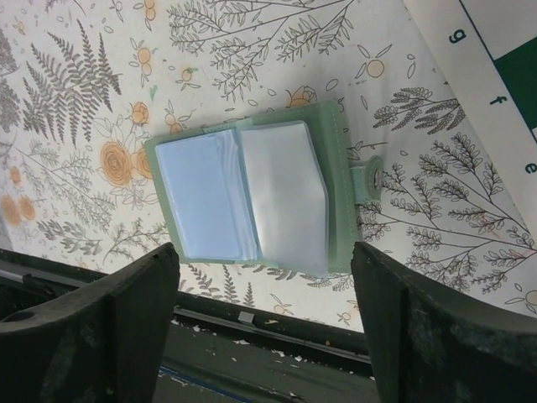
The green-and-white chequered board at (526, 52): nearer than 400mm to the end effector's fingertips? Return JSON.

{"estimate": true}

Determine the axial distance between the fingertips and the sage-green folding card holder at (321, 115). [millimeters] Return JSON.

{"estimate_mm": 86}

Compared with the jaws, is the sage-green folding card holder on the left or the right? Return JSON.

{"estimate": "right"}

